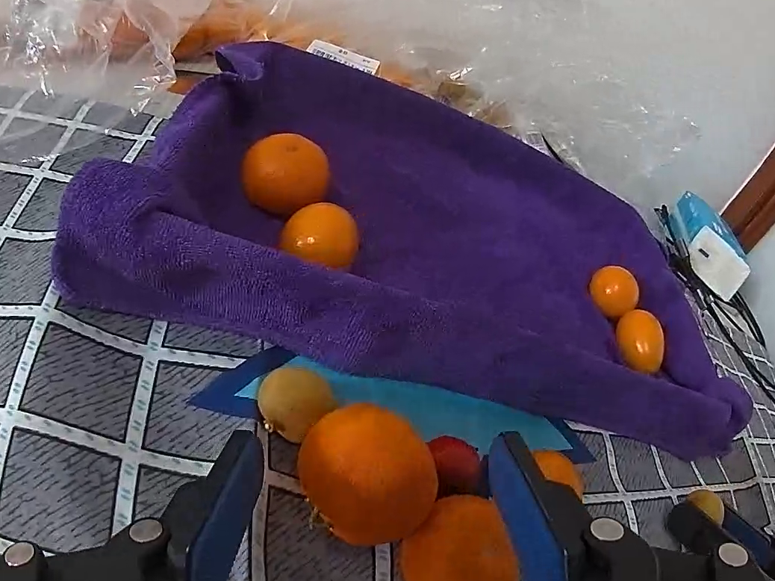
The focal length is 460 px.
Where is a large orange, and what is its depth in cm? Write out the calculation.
Location: (366, 473)
Opposite edges: (318, 511), (418, 435)
Span in pixels = sqrt((418 - 318)**2 + (511 - 435)**2) = 126 px
Real span ~ 3.5 cm
Distance from the camera = focal length * real span / span in pixels = 460 * 3.5 / 126 = 12.8 cm
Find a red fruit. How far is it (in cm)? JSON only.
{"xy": [458, 462], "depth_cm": 14.8}
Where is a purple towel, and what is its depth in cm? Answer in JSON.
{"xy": [482, 240], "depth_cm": 26.4}
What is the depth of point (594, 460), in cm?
20.0
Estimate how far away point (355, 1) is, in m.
0.313
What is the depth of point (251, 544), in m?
0.119
